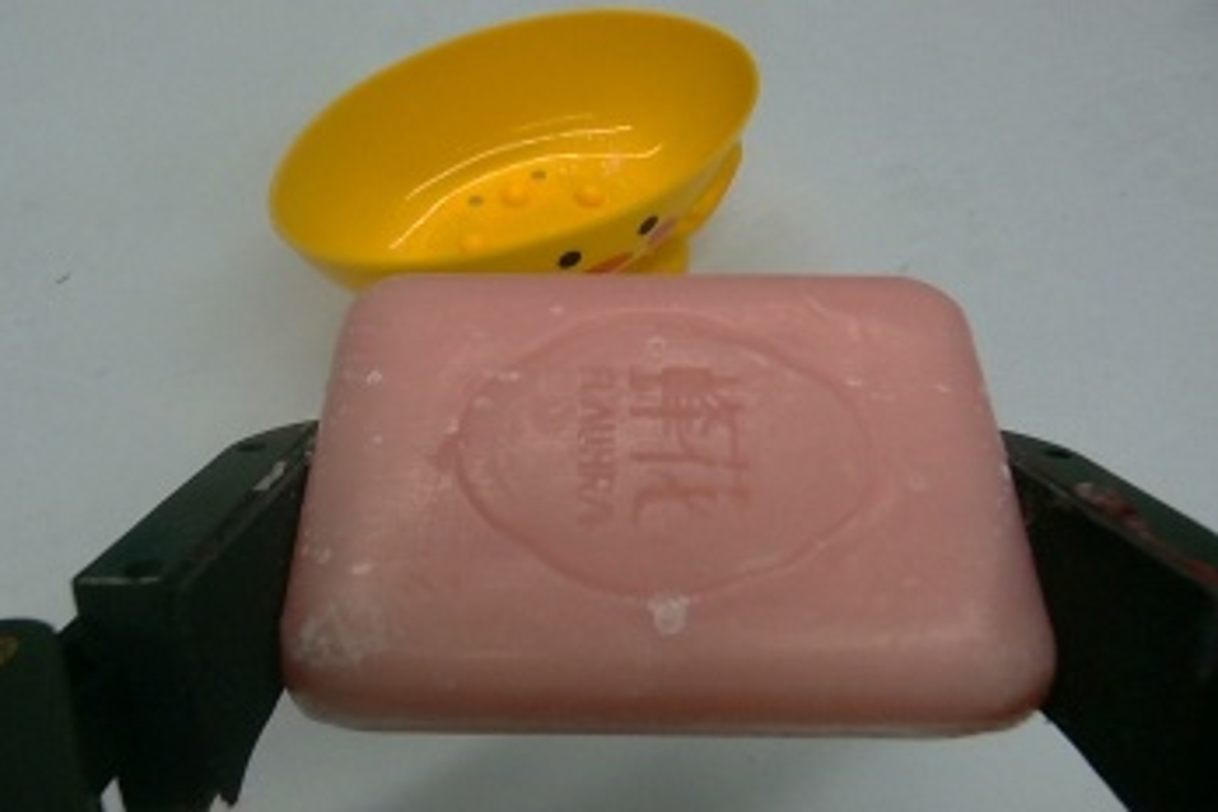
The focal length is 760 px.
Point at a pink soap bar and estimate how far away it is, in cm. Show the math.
Pixel: (663, 516)
Opposite edges: (306, 504), (1016, 504)
Apparent size = 1016 - 306 = 710 px
Physical size: about 7.3 cm
Distance from the camera = focal length * physical size / apparent size = 760 * 7.3 / 710 = 7.8 cm
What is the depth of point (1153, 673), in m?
0.066
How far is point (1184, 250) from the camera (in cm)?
23.9
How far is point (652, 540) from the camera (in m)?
0.074
